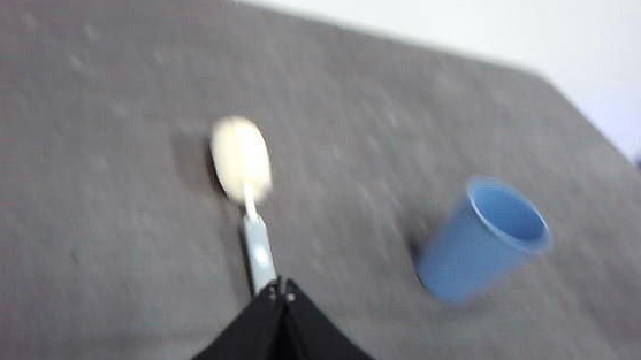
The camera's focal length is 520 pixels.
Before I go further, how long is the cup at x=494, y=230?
Approx. 12.5 centimeters.

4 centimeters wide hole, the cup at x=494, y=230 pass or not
No.

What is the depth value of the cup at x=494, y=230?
Approx. 44.2 centimeters.

